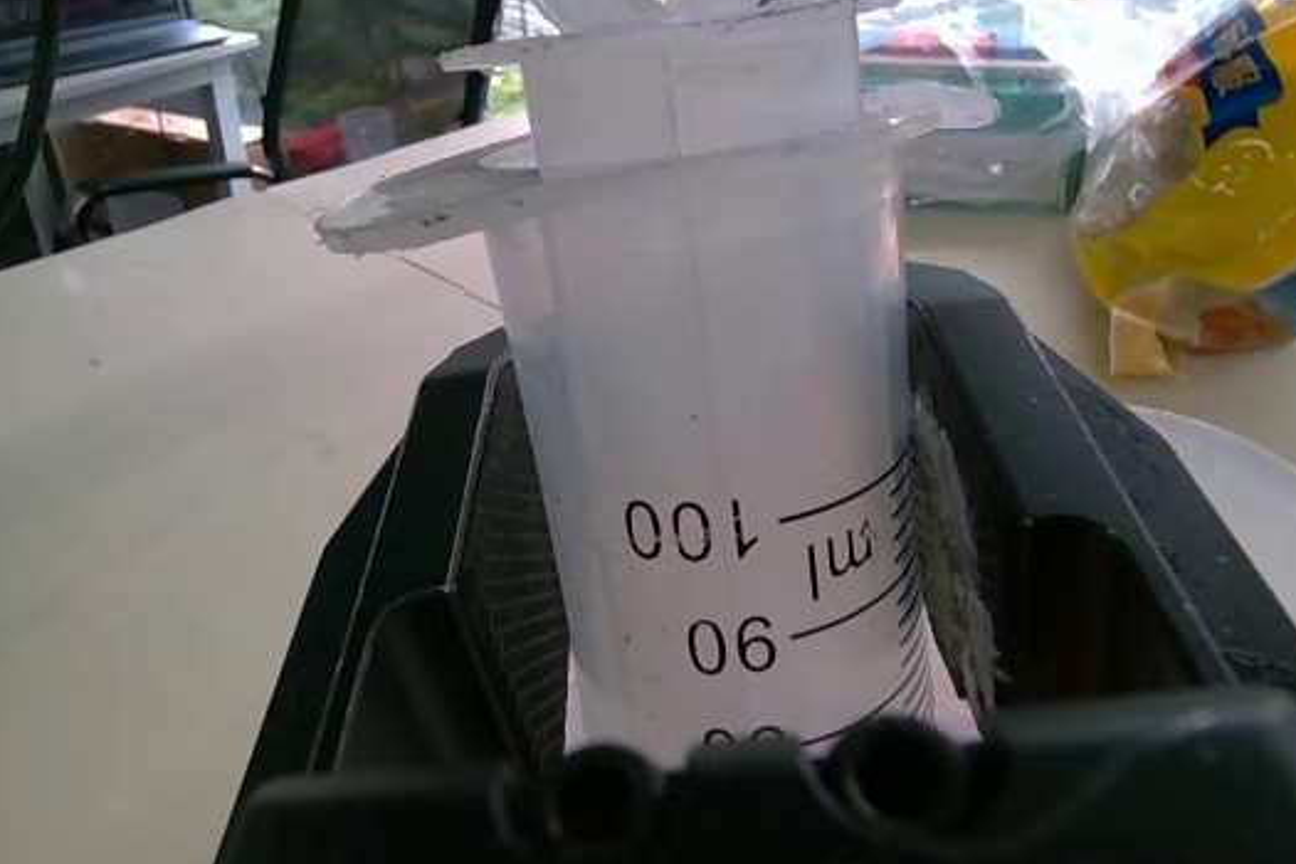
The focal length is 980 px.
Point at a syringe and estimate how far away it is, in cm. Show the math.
Location: (697, 448)
Opposite edges: (319, 234), (899, 231)
Size in pixels = sqrt((899 - 319)**2 + (234 - 231)**2) = 580 px
True size ~ 4.4 cm
Distance from the camera = focal length * true size / size in pixels = 980 * 4.4 / 580 = 7.4 cm
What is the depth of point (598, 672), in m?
0.086
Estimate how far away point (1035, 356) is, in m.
0.074
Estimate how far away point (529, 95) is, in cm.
7.2
